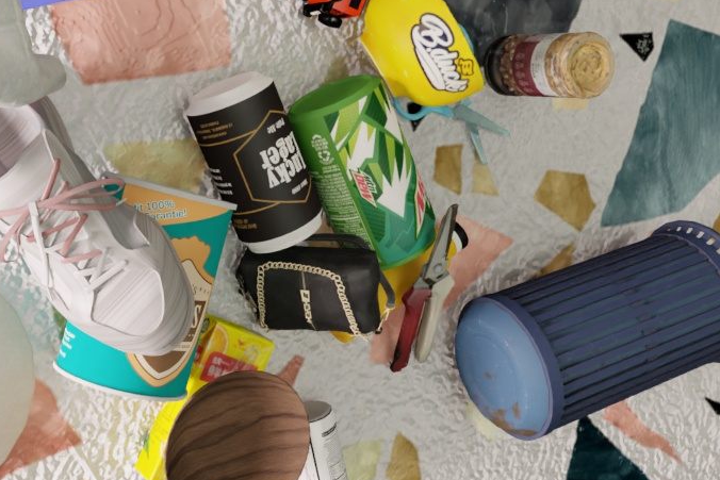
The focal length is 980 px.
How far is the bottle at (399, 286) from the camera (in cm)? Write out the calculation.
Edges: (335, 337), (461, 224)
True size ≈ 14.5 cm
Size in pixels = √((461 - 335)² + (337 - 224)²) = 169 px
Distance from the camera = focal length · true size / size in pixels = 980 · 14.5 / 169 = 84.1 cm
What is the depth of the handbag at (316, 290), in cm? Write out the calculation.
Edges: (239, 286), (390, 286)
True size ≈ 12.1 cm
Size in pixels = 390 - 239 = 151 px
Distance from the camera = focal length · true size / size in pixels = 980 · 12.1 / 151 = 78.5 cm
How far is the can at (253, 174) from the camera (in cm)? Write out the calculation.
Edges: (222, 80), (288, 247)
True size ≈ 13.9 cm
Size in pixels = √((288 - 222)² + (247 - 80)²) = 180 px
Distance from the camera = focal length · true size / size in pixels = 980 · 13.9 / 180 = 75.7 cm
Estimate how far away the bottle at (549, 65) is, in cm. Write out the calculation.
Edges: (484, 65), (614, 65)
True size ≈ 11.3 cm
Size in pixels = 614 - 484 = 130 px
Distance from the camera = focal length · true size / size in pixels = 980 · 11.3 / 130 = 85.2 cm
